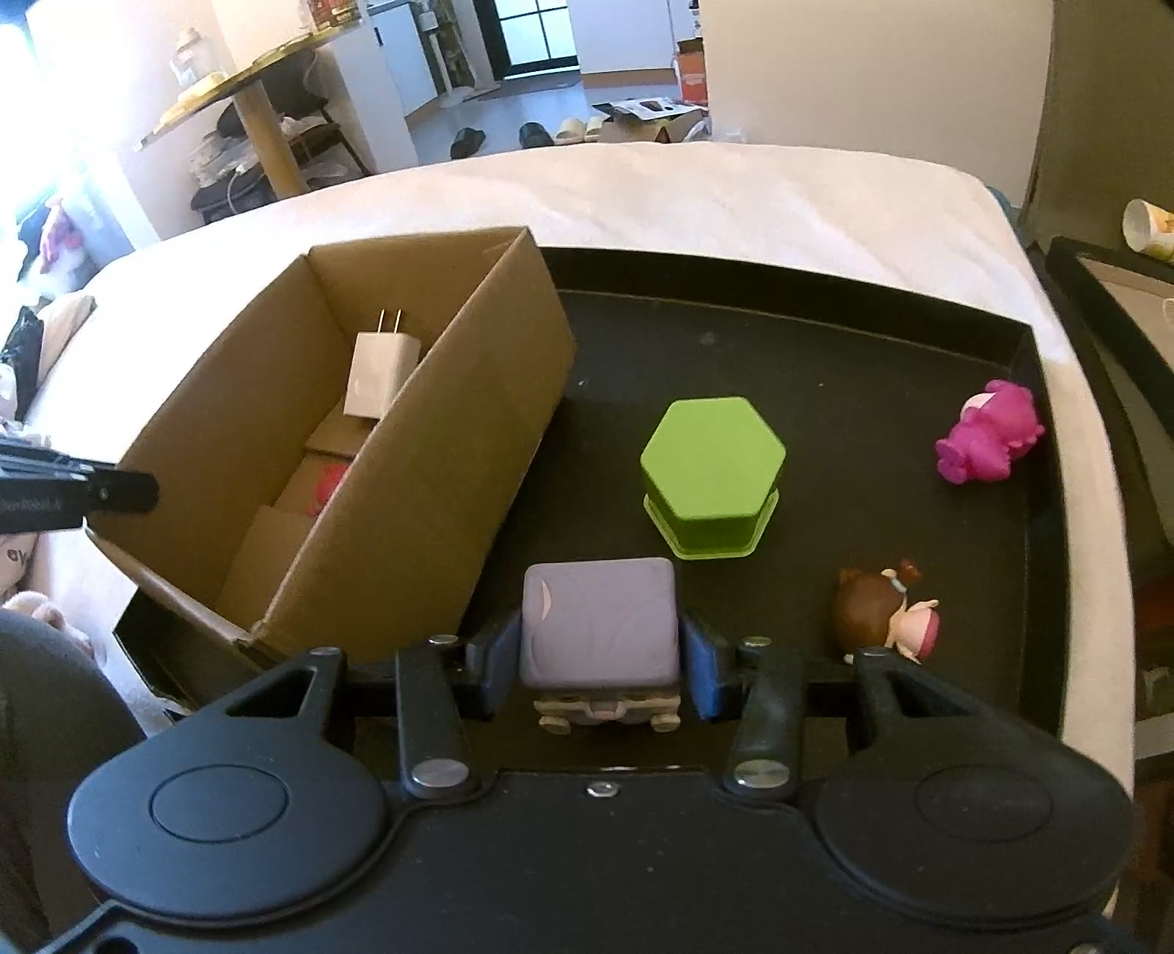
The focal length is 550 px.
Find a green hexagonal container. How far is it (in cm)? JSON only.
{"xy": [712, 477], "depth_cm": 19.8}
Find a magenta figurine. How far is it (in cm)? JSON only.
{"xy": [990, 433], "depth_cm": 20.9}
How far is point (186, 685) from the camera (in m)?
0.22
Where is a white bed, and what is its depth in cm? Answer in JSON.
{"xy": [734, 191], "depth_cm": 42.7}
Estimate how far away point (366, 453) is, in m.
0.16
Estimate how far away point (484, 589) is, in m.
0.24
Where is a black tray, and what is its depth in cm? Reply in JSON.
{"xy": [844, 352], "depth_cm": 29.2}
